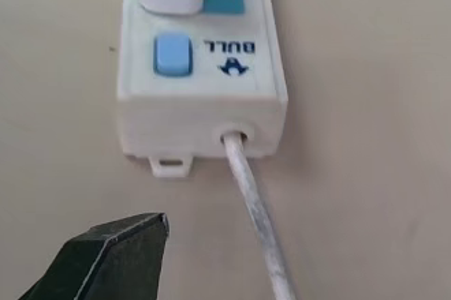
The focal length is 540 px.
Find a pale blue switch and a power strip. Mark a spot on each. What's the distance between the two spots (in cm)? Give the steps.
Pale blue switch: pixel (171, 55), depth ≈ 16.8 cm
Power strip: pixel (202, 78), depth ≈ 16.9 cm
Gap across the image ≈ 1.2 cm
Depth gap = 16.9 − 16.8 = 0.1 cm
Straight-line distance = √(gap across the image² + depth gap²) = √(1.2² + 0.1²) = 1.2 cm
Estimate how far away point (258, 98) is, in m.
0.170
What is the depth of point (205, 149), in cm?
18.1
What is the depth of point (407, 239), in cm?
19.1
